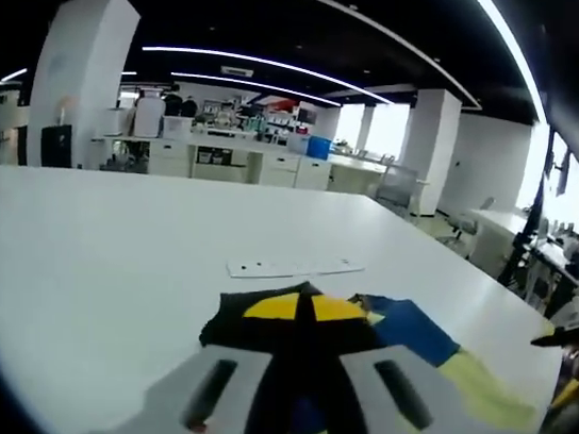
> what depth is pixel [389, 85] at
[A] 2.3 meters [B] 4.5 meters
[B] 4.5 meters
> How far away does the thin pale strip at [295, 267] sit from the point where this was shot?
[A] 0.5 meters [B] 1.8 meters [C] 0.9 meters
[A] 0.5 meters
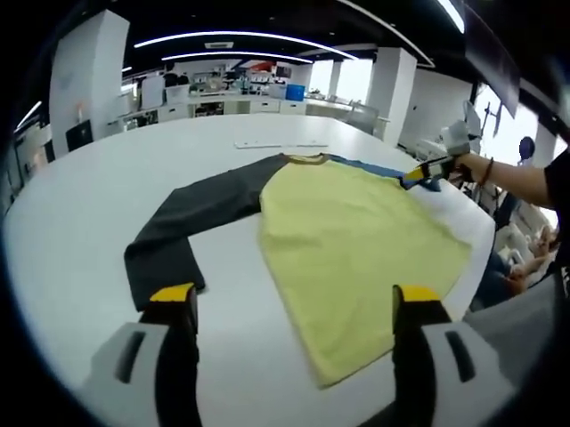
> what depth is pixel [236, 174] at
[A] 0.4 meters [B] 0.2 meters
[A] 0.4 meters
> How far away does pixel [162, 237] sit from the point where this was shot?
[A] 0.3 meters [B] 0.5 meters [C] 0.7 meters [D] 0.2 meters
[D] 0.2 meters
